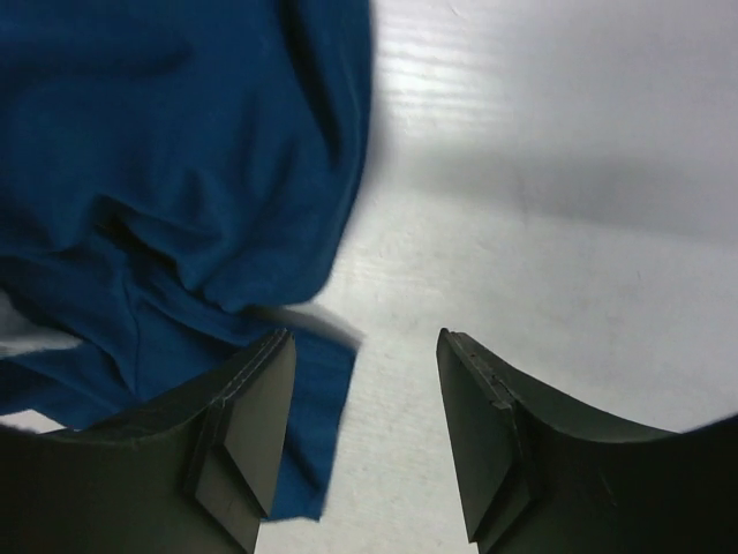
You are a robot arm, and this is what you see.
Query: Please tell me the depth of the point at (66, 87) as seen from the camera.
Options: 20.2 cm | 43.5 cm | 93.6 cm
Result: 20.2 cm
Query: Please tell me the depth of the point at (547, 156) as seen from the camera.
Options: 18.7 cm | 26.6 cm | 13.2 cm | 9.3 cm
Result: 18.7 cm
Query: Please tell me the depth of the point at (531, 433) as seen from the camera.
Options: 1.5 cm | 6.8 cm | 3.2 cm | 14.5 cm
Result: 6.8 cm
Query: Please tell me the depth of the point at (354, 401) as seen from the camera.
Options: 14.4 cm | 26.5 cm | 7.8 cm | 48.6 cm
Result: 26.5 cm
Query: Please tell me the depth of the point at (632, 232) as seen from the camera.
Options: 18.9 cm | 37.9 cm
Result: 18.9 cm
